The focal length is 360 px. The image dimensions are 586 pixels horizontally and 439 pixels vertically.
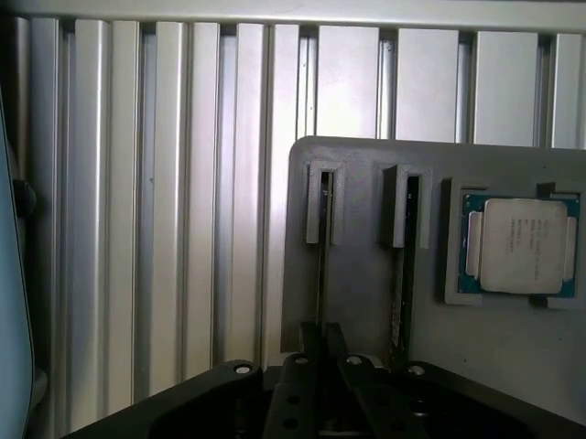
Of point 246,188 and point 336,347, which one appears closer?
point 336,347

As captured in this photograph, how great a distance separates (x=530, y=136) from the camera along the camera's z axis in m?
0.178

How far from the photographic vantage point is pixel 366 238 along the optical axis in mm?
171

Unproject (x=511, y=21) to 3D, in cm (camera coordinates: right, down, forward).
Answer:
(11.0, -10.1, 17.8)

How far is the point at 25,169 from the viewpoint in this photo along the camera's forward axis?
17.9 centimetres

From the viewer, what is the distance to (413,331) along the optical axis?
0.170 m

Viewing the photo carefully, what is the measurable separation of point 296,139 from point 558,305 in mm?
144

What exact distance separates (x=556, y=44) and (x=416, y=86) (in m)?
0.075

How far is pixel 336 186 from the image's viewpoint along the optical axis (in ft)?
0.488

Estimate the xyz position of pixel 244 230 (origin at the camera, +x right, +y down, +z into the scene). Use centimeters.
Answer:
(-2.4, 0.4, 18.1)

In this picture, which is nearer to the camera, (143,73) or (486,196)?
(486,196)

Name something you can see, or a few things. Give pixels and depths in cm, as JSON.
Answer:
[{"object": "grey holder", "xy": [363, 275], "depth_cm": 17.2}, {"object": "processor chip", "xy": [517, 245], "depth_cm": 15.8}, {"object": "ram", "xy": [323, 265], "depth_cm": 17.1}]

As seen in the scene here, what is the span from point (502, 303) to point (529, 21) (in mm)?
141

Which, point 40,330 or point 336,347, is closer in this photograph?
point 336,347

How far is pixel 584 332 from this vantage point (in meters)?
0.173

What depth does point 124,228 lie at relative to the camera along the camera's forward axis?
7.11 inches

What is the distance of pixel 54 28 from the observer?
0.177m

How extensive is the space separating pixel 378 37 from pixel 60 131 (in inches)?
6.57
